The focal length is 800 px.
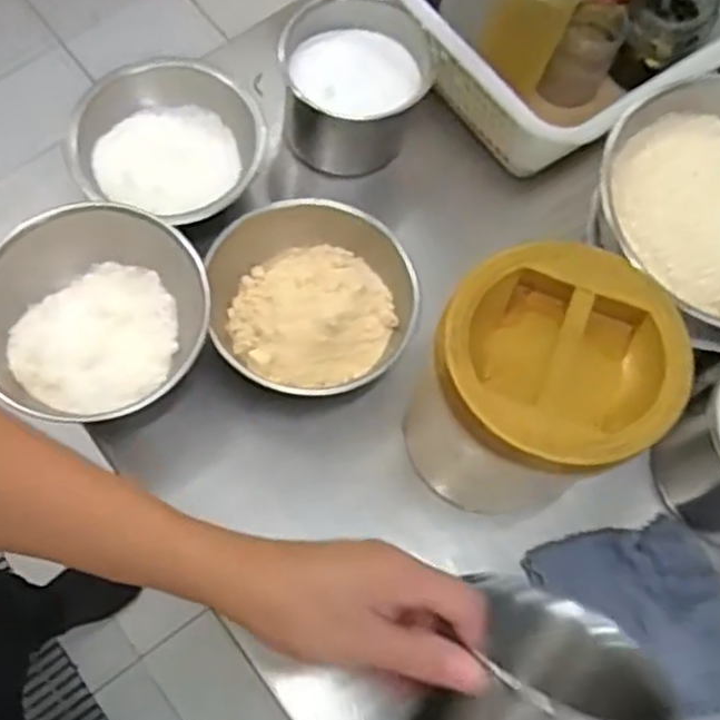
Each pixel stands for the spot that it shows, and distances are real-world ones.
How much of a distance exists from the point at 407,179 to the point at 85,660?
971mm

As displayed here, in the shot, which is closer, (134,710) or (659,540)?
(659,540)

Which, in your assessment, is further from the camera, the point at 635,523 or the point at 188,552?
the point at 635,523

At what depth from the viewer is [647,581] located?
585 mm

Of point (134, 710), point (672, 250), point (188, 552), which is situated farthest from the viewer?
point (134, 710)

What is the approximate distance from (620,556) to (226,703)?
0.880 metres

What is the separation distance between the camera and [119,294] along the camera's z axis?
608mm

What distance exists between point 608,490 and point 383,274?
9.39 inches

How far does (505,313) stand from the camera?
1.706 ft

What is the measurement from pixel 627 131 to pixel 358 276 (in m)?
0.199

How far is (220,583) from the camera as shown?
38.0 cm

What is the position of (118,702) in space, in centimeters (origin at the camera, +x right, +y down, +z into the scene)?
(-39.9, 57.0, 123.5)

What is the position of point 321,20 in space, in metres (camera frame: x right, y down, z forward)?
(-0.037, -0.273, 0.685)

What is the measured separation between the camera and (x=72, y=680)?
1.234 m

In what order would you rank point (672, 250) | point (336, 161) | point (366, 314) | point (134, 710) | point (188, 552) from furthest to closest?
point (134, 710)
point (336, 161)
point (366, 314)
point (672, 250)
point (188, 552)

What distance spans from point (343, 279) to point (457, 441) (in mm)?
150

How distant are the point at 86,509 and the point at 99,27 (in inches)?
65.21

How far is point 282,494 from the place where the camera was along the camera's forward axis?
62.5 cm

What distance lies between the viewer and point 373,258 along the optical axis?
664mm

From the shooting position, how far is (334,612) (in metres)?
0.387

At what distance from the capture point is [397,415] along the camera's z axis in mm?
640

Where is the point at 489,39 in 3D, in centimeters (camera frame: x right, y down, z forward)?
(9.6, -25.0, 69.0)

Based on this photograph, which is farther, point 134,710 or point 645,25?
point 134,710
